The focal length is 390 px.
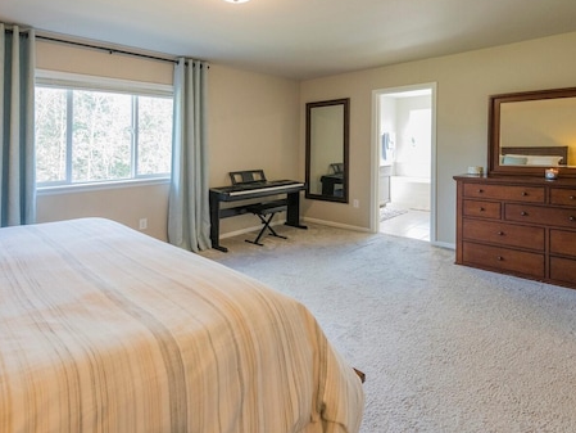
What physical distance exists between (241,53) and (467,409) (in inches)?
155

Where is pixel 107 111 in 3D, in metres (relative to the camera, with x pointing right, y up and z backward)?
(-1.90, 1.11, -4.11)

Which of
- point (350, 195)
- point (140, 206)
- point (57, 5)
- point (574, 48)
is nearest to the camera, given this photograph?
point (57, 5)

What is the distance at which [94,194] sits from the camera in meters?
4.04

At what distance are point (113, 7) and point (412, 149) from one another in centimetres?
695

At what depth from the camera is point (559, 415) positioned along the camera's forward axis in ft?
5.61

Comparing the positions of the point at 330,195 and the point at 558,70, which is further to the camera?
the point at 330,195

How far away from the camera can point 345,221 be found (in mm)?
5728

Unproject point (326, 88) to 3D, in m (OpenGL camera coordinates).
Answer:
(0.57, 1.90, -5.70)

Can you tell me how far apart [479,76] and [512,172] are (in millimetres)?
1123

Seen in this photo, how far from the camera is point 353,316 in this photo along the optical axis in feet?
9.09

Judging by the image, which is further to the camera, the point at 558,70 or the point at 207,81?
the point at 207,81

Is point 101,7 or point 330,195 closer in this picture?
point 101,7

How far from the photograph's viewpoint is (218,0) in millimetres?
2823

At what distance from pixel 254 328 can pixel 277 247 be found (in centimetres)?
357

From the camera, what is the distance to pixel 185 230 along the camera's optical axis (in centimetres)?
463

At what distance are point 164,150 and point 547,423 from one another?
4252 mm

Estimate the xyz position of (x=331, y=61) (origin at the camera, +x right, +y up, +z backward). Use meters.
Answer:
(0.53, 1.87, -4.65)

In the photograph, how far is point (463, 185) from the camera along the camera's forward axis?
384cm

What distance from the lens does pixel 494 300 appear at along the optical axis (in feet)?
9.94

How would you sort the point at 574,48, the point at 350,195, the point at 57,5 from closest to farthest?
the point at 57,5 < the point at 574,48 < the point at 350,195

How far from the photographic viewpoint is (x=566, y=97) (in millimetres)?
3585

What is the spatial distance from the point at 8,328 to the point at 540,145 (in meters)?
4.35
